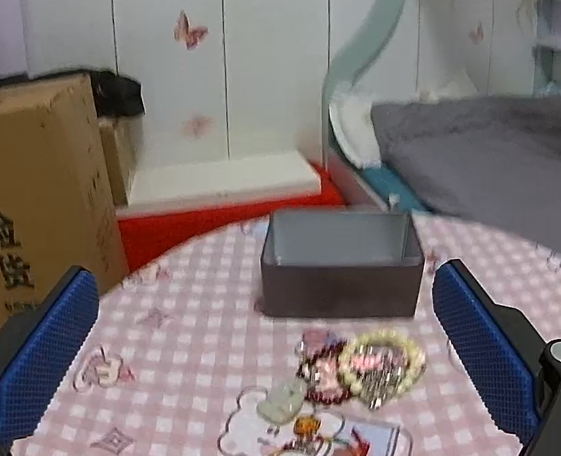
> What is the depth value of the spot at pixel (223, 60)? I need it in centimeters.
Estimated at 140 cm.
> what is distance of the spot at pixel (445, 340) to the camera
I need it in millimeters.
I'd estimate 348 mm.
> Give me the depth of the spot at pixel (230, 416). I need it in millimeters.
Estimated at 295 mm.
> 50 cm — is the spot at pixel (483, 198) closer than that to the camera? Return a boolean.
False
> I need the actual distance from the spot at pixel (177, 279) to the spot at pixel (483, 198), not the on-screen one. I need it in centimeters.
Estimated: 83 cm.
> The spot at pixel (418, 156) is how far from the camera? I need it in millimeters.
Approximately 1190 mm.
